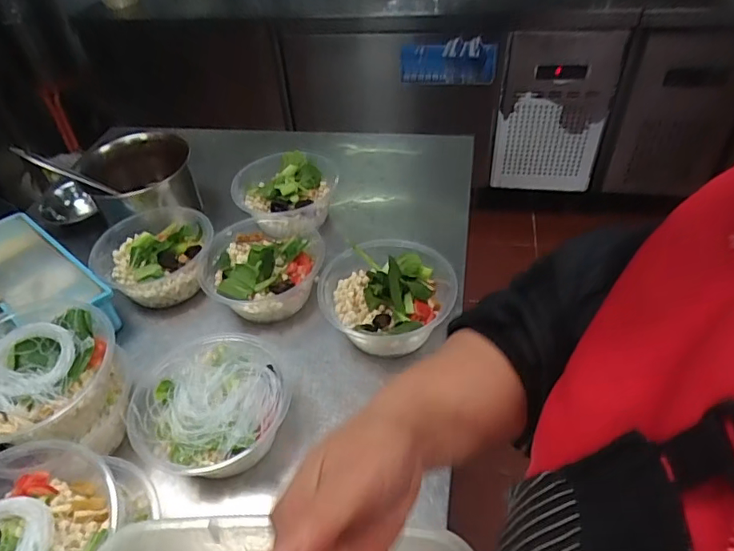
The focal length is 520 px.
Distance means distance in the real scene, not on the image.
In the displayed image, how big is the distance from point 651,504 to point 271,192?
693 millimetres

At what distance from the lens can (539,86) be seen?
65.65 inches

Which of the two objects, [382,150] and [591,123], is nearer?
[382,150]

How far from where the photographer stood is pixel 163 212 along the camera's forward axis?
788 millimetres

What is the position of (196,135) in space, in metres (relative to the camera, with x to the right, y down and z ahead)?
(-0.357, -0.292, 1.088)

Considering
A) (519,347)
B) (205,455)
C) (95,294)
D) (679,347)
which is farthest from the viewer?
(95,294)

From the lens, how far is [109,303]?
685 millimetres

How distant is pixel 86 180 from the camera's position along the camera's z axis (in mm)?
797

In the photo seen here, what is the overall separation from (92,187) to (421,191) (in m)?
0.701

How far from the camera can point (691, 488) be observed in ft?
0.650

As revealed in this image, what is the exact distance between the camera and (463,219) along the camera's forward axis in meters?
1.363

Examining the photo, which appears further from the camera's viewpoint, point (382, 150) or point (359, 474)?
point (382, 150)

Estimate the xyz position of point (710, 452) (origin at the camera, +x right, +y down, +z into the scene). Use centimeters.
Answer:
(13.0, 6.7, 19.6)

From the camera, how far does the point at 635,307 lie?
265 mm

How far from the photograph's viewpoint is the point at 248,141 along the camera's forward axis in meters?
1.076

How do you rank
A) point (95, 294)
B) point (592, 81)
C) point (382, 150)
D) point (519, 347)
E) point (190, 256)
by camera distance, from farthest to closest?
point (592, 81) > point (382, 150) > point (190, 256) > point (95, 294) > point (519, 347)

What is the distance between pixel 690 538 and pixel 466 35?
5.604ft

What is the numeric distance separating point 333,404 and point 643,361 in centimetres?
41.6

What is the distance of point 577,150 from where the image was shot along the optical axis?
1.789m

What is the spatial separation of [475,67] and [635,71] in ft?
1.547

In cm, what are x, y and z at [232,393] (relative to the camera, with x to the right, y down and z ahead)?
(-14.3, 12.6, 55.3)

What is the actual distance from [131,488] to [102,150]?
0.553 meters

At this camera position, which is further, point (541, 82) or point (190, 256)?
point (541, 82)
